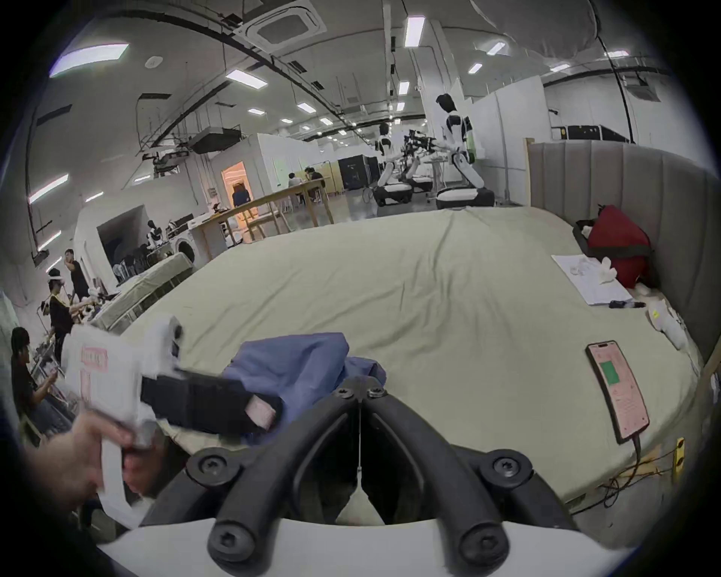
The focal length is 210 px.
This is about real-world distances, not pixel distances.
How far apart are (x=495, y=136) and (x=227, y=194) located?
8236 millimetres

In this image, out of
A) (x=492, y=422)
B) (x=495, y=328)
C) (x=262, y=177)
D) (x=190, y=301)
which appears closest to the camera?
(x=492, y=422)

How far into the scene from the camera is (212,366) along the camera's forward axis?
0.340 metres

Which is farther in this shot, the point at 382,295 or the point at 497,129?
the point at 497,129

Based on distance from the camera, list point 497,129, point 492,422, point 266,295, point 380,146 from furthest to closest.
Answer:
point 380,146 > point 497,129 > point 266,295 > point 492,422

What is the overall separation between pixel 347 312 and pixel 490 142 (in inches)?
147.50

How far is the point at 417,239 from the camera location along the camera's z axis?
68.2 centimetres

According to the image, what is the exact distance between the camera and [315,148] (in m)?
6.968

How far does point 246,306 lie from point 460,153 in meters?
2.566

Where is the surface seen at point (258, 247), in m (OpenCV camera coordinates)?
(-0.589, -0.238, 1.126)

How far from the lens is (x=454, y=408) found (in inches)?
8.25

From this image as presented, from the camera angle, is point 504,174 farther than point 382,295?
Yes

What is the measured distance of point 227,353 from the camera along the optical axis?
367 millimetres

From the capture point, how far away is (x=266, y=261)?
84.4 centimetres

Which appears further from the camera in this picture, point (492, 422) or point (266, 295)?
point (266, 295)

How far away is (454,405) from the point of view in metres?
0.211

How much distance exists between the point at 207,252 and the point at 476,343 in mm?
3063

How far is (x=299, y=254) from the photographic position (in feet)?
2.659

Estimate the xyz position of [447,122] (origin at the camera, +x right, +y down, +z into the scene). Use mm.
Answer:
(948, -1817, 1738)

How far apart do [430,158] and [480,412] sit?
4357mm

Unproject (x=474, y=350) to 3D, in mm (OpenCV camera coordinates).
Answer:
(164, 89, 271)

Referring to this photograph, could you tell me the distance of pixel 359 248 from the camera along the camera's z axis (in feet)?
2.326

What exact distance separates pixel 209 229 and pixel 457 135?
3.274 m
